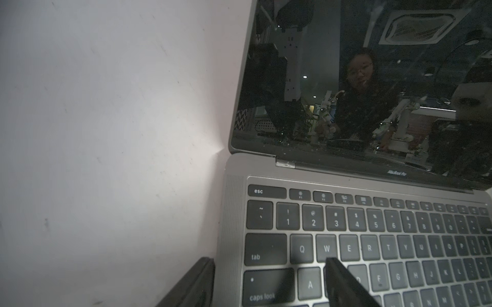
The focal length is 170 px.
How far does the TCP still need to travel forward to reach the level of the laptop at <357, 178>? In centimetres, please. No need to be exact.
approx. 6 centimetres
